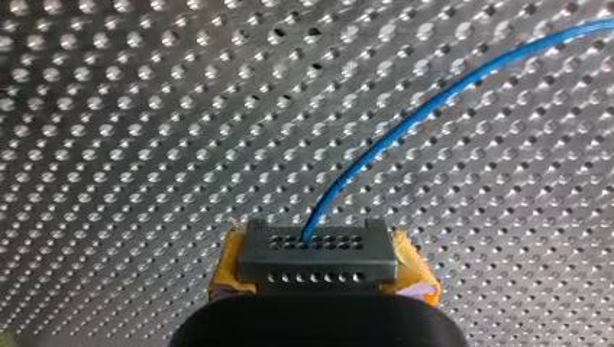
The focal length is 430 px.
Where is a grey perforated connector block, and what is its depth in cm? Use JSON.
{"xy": [342, 263], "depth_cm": 11.0}
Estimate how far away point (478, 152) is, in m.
0.28
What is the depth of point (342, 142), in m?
0.28
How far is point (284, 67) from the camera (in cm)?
25.1
